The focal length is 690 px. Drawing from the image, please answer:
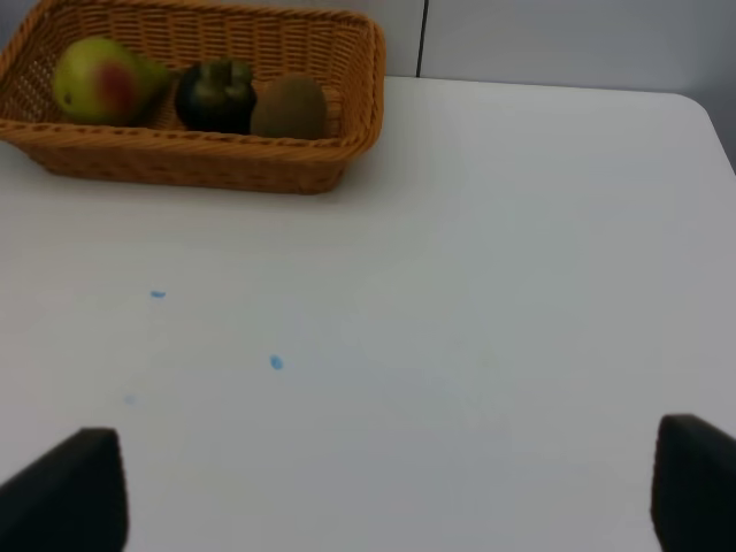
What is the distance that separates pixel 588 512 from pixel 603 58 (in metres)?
0.47

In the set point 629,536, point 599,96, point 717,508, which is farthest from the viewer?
point 599,96

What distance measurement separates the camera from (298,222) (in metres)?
0.57

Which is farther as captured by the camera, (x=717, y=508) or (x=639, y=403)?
(x=639, y=403)

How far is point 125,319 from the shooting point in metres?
0.49

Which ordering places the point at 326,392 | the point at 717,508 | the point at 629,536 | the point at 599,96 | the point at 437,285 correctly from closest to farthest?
1. the point at 717,508
2. the point at 629,536
3. the point at 326,392
4. the point at 437,285
5. the point at 599,96

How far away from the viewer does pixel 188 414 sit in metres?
0.44

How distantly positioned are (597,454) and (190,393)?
0.856ft

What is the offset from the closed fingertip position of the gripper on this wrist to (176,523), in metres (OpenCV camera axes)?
(-0.111, 0.105, 0.273)

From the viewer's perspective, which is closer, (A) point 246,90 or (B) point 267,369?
(B) point 267,369

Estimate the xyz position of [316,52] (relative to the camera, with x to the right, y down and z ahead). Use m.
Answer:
(-0.046, -0.217, 0.658)

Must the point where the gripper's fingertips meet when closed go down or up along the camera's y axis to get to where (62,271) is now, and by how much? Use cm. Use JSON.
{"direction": "up", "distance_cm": 3.8}

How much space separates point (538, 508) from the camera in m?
0.41

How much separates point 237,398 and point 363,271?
14.3 cm

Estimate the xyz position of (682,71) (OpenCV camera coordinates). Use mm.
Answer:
(318, -211, 702)

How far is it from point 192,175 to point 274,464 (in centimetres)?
25.9

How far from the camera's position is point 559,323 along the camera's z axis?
1.665 ft

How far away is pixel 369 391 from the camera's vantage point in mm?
460

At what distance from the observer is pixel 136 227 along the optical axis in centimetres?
55.6

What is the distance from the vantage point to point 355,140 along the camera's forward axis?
0.53 metres

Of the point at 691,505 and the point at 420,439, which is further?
the point at 420,439

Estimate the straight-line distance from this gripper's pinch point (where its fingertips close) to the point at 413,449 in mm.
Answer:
321

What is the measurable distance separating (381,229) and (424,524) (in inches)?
9.83

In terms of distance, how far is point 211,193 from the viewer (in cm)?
58.9

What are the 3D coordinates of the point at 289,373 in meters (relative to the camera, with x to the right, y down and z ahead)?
(-0.052, 0.061, 0.467)

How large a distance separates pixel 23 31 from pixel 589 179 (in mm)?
502

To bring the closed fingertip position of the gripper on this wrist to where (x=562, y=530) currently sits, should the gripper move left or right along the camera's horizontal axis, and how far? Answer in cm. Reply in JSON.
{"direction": "right", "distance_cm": 10.8}
